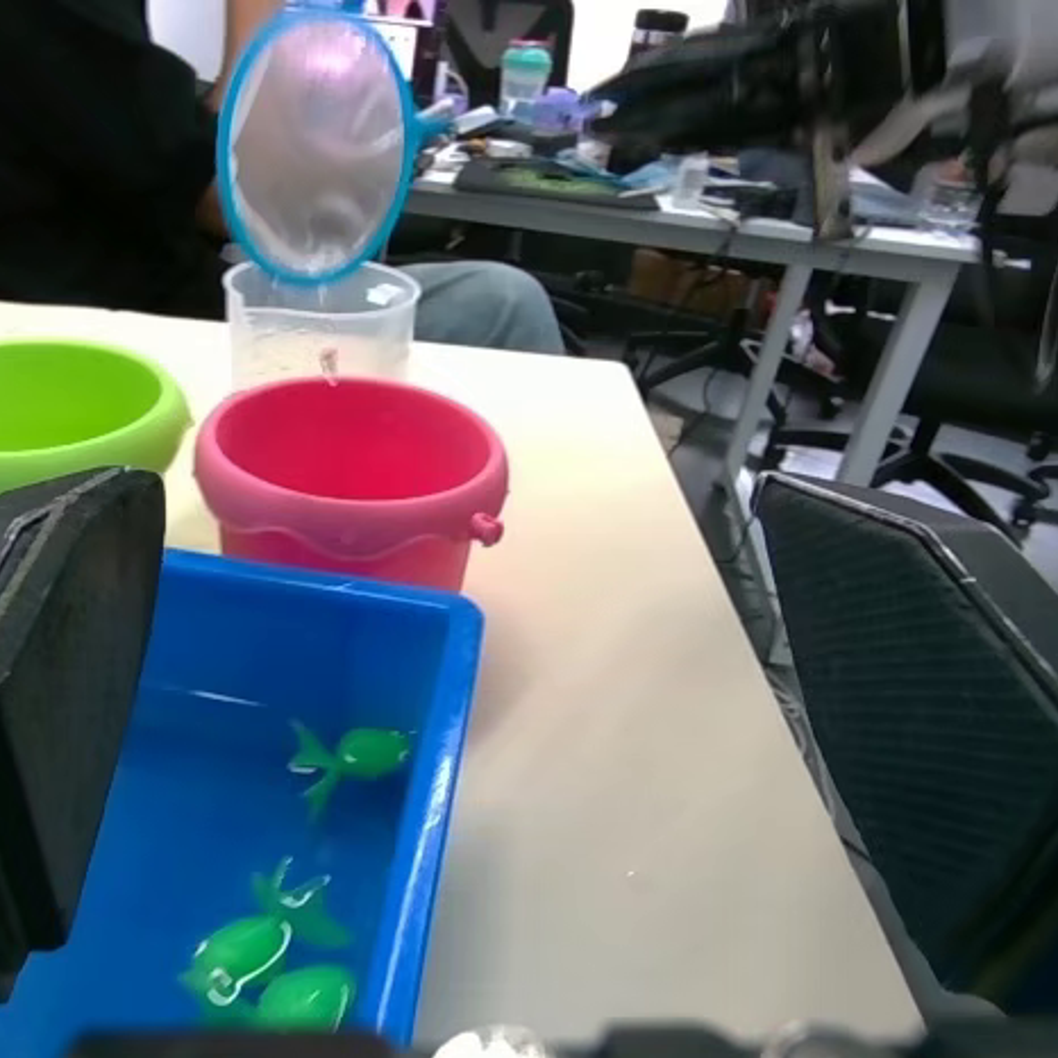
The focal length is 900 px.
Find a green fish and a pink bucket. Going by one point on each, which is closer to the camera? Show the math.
Green fish: pixel (300, 907), depth ~ 24.0 cm
Pink bucket: pixel (371, 477), depth ~ 37.7 cm
Comparison: 24.0 < 37.7
Closer to the camera: green fish
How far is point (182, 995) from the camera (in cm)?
21.5
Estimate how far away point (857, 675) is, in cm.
8.0
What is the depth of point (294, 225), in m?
0.36
